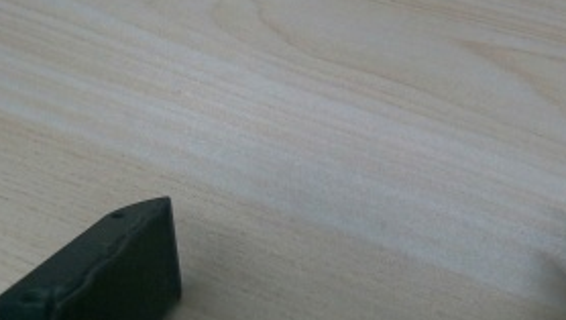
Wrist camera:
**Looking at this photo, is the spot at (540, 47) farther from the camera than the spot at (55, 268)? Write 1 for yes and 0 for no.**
1

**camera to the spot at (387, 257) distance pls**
9.9 cm.

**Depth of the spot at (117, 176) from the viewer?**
11.9 cm.

